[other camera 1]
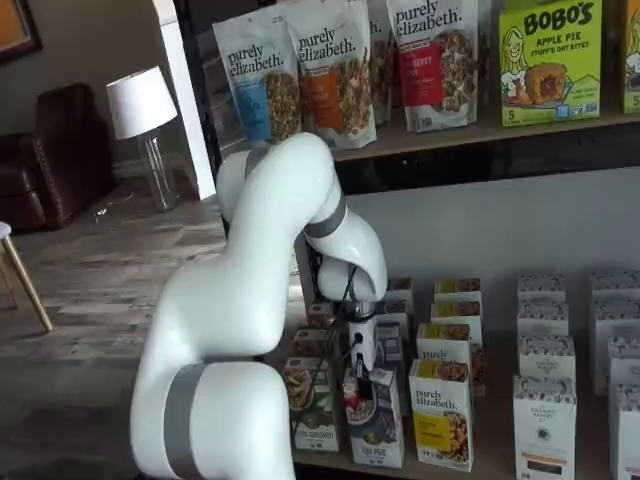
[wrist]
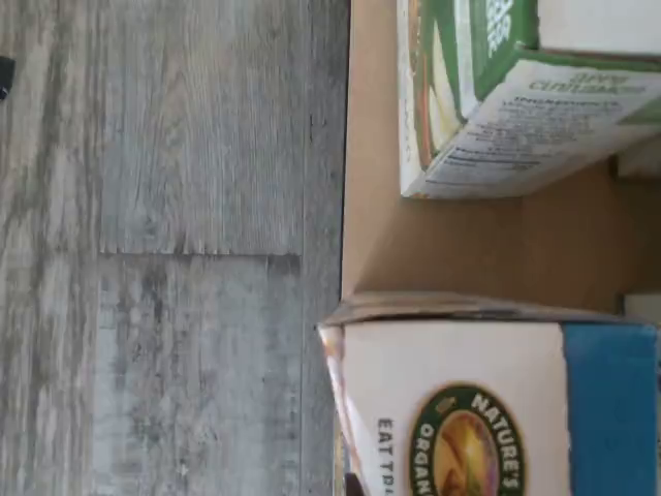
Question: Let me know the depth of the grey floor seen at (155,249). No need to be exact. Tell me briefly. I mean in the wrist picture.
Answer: 408 mm.

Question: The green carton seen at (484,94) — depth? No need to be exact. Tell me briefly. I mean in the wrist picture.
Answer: About 152 mm from the camera.

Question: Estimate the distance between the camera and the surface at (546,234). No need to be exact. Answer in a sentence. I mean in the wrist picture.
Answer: That's 325 mm.

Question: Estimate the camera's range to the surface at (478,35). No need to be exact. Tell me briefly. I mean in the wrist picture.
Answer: Somewhere near 150 mm.

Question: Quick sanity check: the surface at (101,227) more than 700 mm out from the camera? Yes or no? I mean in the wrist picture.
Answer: no

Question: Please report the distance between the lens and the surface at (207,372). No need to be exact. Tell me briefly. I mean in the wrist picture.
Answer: Somewhere near 403 mm.

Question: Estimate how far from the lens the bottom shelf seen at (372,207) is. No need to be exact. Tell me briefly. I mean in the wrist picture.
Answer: 328 mm, roughly.

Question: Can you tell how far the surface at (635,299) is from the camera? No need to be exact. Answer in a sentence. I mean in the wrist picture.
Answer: It's roughly 303 mm from the lens.

